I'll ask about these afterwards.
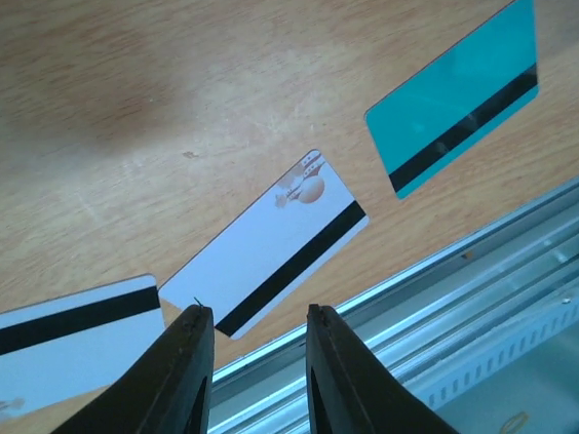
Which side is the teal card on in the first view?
right
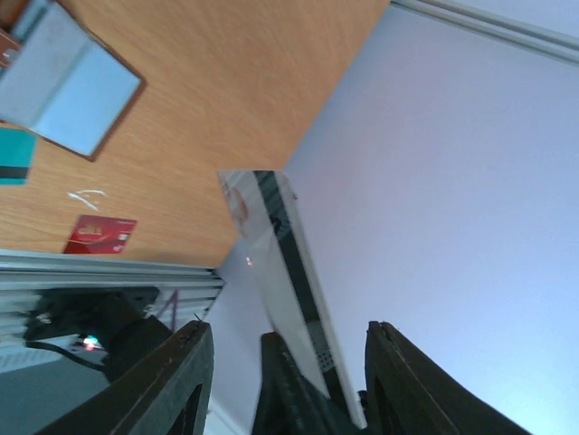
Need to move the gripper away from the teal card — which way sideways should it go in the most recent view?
right
